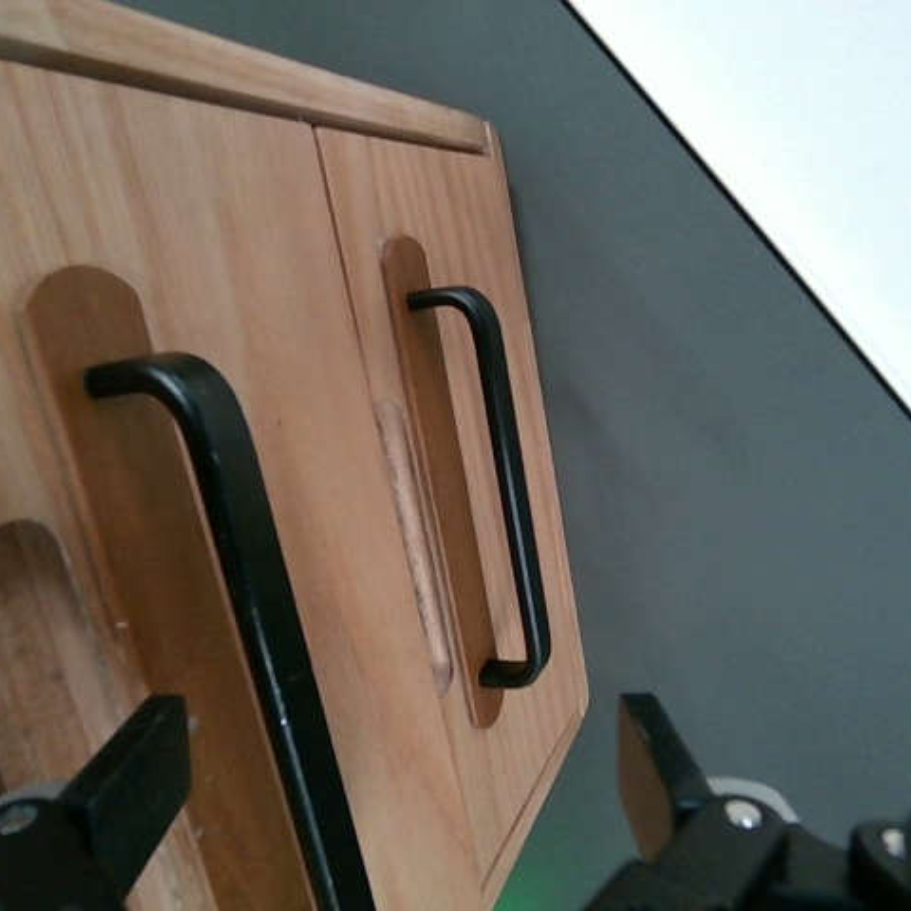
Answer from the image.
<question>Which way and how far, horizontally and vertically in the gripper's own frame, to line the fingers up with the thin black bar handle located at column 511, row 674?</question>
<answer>Right: 1.5 inches, then down: 2.4 inches</answer>
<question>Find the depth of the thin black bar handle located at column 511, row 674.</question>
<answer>12.5 inches</answer>
